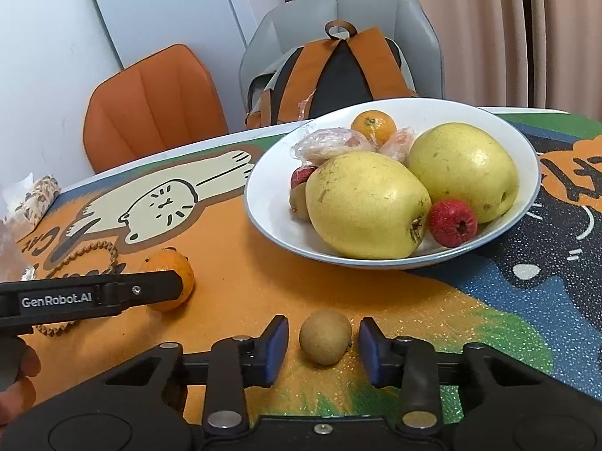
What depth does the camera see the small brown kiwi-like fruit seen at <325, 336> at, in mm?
154 mm.
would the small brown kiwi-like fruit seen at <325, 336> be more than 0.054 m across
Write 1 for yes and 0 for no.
0
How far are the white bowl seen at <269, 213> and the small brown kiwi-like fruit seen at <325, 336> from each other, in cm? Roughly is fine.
9 cm.
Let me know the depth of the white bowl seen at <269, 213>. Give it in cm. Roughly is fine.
21 cm.
